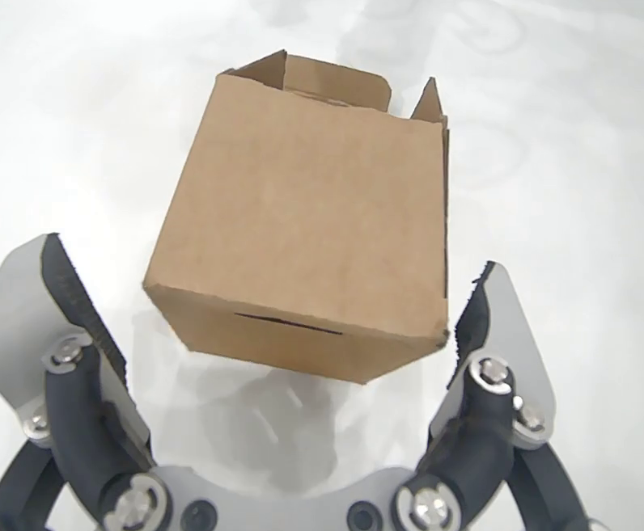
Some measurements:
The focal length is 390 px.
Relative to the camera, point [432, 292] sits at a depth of 107 millimetres.
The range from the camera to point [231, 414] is 160 millimetres.
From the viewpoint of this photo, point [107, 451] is 66 millimetres away.
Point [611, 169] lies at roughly 262 millimetres from the camera.
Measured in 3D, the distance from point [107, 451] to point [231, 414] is 98 millimetres.
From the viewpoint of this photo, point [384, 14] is 289 millimetres away.
